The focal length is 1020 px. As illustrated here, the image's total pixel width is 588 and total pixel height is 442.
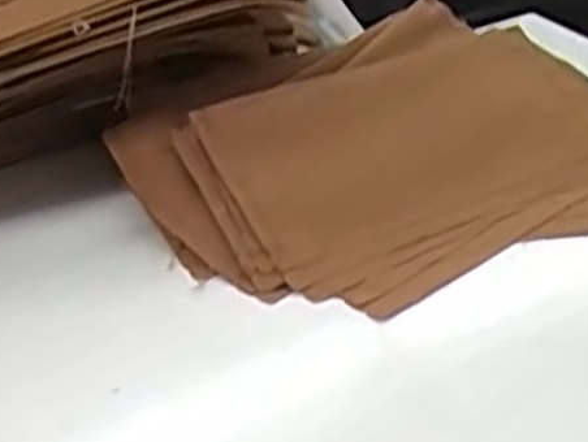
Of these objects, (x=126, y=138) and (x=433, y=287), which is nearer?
(x=433, y=287)

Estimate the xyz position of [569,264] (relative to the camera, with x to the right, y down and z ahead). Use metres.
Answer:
(0.136, 0.022, 0.505)

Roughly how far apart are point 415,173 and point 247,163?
0.09 m

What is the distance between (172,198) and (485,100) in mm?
183

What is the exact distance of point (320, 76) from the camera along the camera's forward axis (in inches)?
22.64

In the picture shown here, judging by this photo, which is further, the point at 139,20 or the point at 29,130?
the point at 29,130

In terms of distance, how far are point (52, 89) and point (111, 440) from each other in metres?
0.18

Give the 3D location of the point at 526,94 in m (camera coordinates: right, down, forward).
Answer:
(0.131, -0.071, 0.573)

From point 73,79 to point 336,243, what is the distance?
165 mm

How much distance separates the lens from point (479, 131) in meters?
0.55

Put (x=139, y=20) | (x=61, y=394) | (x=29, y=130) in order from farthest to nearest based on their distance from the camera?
(x=29, y=130) > (x=139, y=20) > (x=61, y=394)

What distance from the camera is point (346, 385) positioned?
1.605 ft

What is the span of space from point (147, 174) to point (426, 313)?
0.16m

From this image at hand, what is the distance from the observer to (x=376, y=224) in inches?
19.99

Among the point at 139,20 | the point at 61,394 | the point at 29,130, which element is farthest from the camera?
the point at 29,130

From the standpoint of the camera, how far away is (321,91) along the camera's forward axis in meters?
0.56

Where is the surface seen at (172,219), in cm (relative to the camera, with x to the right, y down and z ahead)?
(-6.2, -0.1, 52.4)

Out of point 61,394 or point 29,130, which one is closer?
point 61,394

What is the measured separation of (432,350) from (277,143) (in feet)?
0.44

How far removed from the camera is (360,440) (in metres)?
0.50

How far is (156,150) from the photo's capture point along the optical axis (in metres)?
0.54

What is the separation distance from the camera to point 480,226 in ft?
1.68

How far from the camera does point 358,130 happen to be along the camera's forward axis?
1.788 feet
